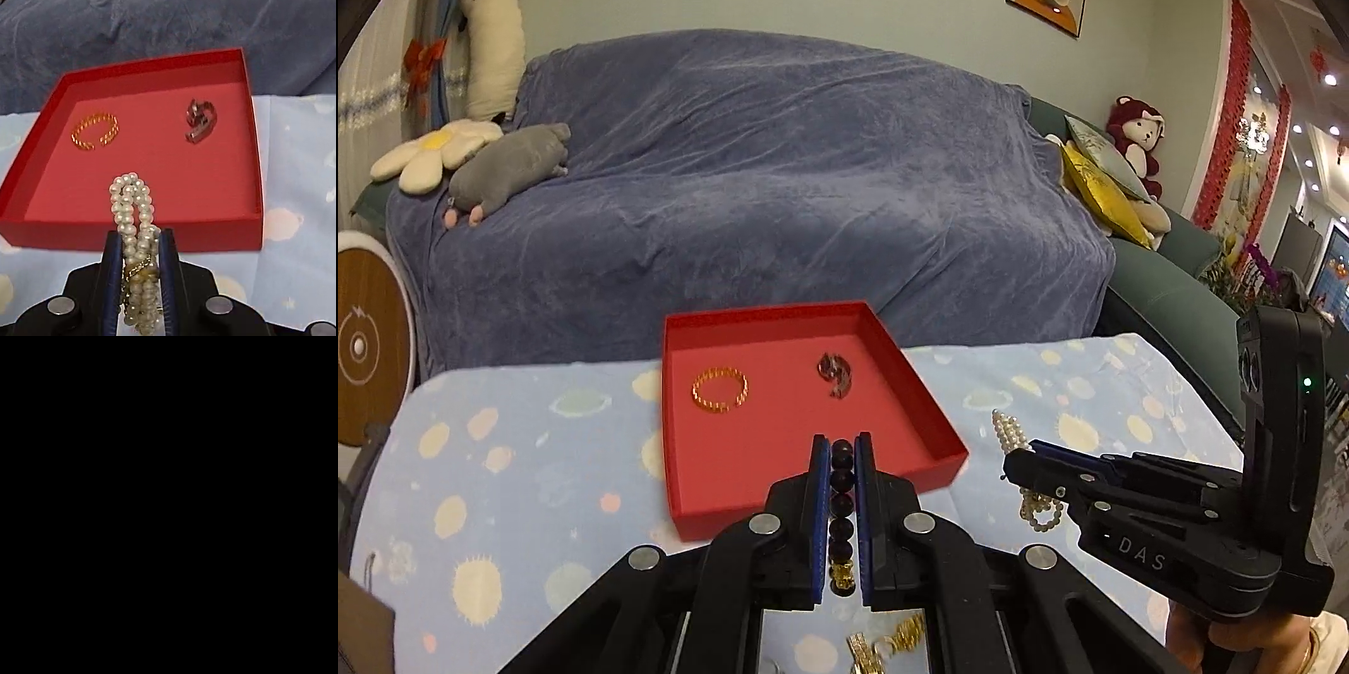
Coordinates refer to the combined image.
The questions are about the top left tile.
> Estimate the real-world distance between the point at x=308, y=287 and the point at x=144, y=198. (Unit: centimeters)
About 17 cm
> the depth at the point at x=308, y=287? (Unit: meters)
About 0.23 m
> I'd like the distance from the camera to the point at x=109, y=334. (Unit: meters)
About 0.07 m
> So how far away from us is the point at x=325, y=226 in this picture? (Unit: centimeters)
About 26 cm
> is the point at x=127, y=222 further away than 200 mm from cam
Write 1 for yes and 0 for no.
0
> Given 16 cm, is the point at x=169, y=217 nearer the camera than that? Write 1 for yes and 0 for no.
0
